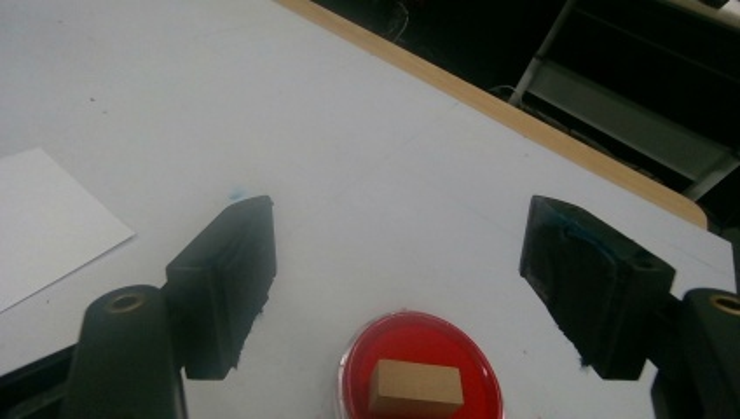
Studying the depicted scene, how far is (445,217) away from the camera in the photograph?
28.0 cm

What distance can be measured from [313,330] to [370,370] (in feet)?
0.132

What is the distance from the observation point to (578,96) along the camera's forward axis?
1.443m

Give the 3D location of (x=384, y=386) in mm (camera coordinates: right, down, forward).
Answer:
(6, 70, 148)

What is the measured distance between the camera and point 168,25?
0.386 m

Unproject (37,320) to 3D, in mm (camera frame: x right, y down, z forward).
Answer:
(-150, 50, 171)

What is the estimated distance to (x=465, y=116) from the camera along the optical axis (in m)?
0.394

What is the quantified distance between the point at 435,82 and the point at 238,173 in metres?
0.301

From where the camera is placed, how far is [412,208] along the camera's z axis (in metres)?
0.279

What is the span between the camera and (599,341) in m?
0.075

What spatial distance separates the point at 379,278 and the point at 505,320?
8.0 centimetres

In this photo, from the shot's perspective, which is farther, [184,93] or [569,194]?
[569,194]

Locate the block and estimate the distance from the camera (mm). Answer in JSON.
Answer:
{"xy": [417, 386], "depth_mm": 151}

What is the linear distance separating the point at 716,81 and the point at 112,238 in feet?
5.281

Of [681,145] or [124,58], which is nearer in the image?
[124,58]

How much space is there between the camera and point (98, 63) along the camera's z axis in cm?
31.4

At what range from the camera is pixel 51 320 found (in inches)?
6.77
